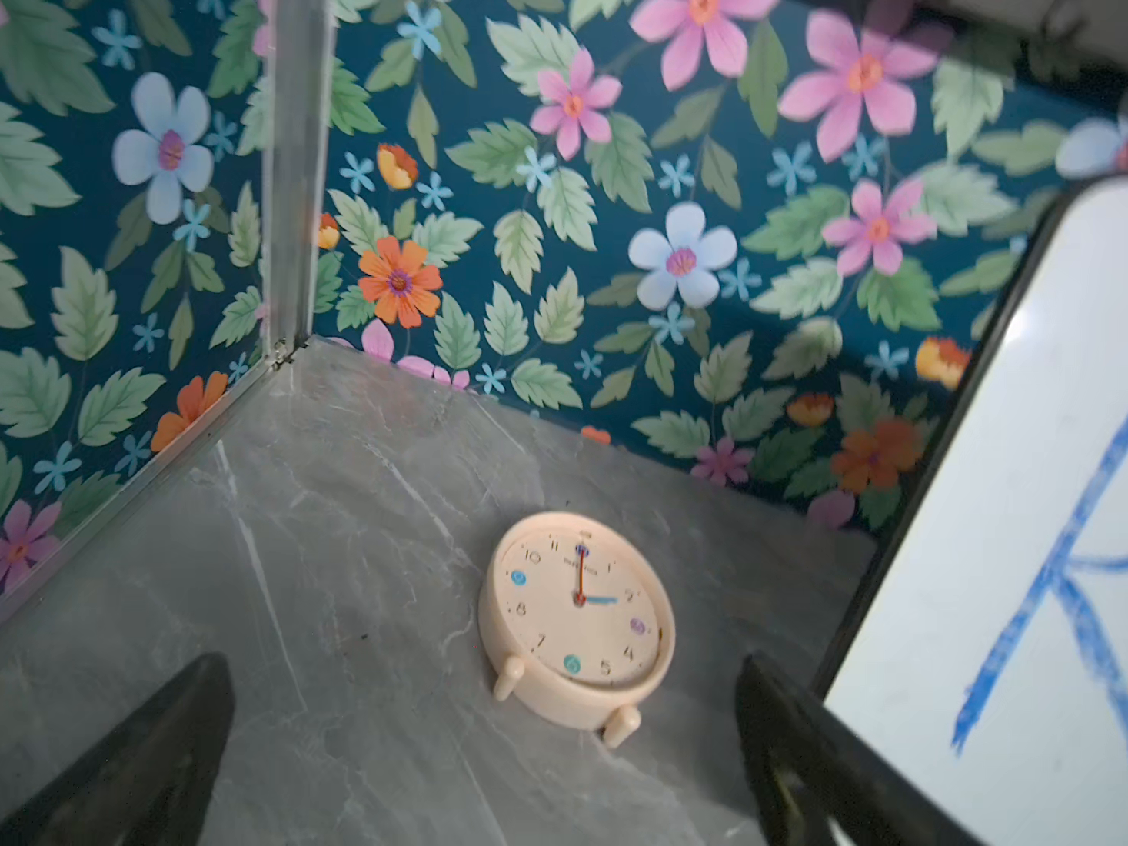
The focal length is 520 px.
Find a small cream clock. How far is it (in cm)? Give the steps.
Location: (573, 601)
Opposite edges: (484, 585), (670, 661)
Size in pixels = sqrt((670 - 484)^2 + (661 - 585)^2) = 201 px
True size: about 11.9 cm
Depth = focal length * true size / size in pixels = 520 * 11.9 / 201 = 30.8 cm
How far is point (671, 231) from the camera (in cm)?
44.2
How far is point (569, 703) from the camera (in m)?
0.285
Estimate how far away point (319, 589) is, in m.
0.327
